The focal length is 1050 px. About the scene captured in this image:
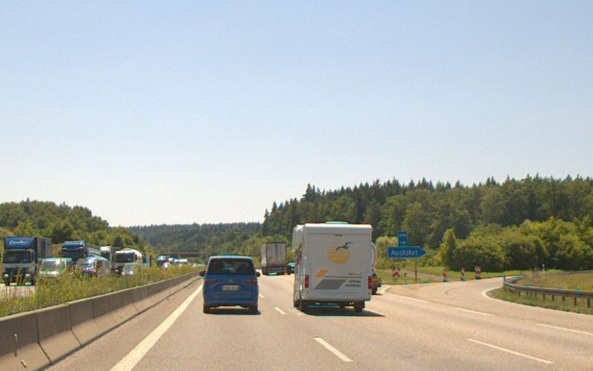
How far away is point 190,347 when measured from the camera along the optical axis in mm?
19796

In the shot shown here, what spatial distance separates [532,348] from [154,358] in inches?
302

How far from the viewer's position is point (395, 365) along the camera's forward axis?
1648cm

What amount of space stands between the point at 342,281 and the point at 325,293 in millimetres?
706

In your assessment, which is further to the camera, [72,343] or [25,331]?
[72,343]

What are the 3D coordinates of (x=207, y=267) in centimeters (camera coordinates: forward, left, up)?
(3348, 287, -251)

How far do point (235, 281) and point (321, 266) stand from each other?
2982mm

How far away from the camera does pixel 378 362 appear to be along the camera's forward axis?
17.2 metres

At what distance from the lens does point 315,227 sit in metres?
34.6

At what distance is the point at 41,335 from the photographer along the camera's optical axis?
15.8m

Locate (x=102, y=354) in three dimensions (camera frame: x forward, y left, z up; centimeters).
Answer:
(1782, 336, -278)

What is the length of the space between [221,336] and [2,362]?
33.7ft

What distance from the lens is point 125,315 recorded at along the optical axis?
28.7m

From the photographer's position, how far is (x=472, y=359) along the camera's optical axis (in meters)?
17.9

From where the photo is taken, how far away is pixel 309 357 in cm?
1783

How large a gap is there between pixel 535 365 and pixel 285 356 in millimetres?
4199

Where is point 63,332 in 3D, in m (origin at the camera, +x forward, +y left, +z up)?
(18.03, 4.07, -2.44)

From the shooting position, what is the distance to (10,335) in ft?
44.6

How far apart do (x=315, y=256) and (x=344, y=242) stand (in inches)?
42.3
